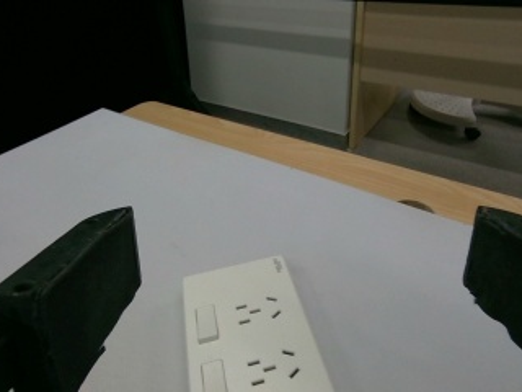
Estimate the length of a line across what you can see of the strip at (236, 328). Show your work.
Real span: about 8.6 cm
Opposite edges: (187, 332), (309, 323)
Span in the image = sqrt((309 - 187)^2 + (332 - 323)^2) = 122 px
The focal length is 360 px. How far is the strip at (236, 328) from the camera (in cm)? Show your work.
Distance from the camera = focal length * real span / span in the image = 360 * 8.6 / 122 = 25.4 cm
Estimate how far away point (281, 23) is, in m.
1.51
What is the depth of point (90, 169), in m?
0.48
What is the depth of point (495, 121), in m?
1.78
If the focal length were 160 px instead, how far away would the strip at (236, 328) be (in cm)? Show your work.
Distance from the camera = focal length * real span / span in the image = 160 * 8.6 / 122 = 11.3 cm
